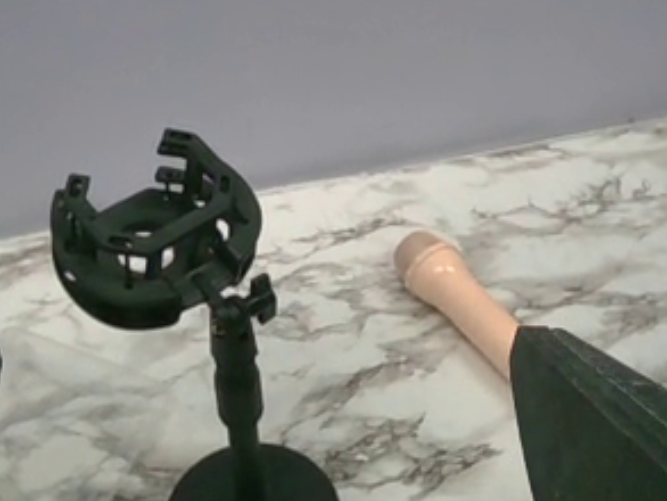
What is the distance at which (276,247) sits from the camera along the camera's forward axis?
0.758 meters

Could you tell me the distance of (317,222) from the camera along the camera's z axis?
0.786 m

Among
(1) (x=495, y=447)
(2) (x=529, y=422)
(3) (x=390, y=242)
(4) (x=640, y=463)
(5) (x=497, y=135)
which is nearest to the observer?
(4) (x=640, y=463)

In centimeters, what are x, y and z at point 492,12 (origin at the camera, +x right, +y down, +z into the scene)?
(14.0, -21.0, 78.9)

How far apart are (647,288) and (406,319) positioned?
0.650 feet

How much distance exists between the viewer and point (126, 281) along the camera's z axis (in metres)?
0.418

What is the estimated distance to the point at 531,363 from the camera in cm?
13.9

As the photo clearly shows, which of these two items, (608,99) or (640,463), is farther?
(608,99)

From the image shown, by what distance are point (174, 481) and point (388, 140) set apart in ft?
1.302

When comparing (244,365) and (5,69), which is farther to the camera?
(5,69)

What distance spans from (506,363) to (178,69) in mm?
352

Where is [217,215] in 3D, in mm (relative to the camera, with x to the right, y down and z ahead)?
(-57, -17, 438)

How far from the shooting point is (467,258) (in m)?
0.748

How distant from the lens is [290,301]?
707 mm

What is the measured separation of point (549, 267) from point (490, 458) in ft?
0.679

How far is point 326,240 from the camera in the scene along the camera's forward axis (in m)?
0.766

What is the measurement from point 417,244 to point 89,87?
0.293 m

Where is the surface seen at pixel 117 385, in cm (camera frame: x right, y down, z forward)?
(-15.6, 9.7, 63.7)

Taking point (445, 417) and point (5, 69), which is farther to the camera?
point (5, 69)

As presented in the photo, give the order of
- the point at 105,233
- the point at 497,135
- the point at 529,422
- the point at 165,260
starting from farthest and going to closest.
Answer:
the point at 497,135 > the point at 165,260 > the point at 105,233 > the point at 529,422

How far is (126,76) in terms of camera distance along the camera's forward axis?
2.354 feet

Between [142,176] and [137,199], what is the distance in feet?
1.019

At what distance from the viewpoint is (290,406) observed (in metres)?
0.623
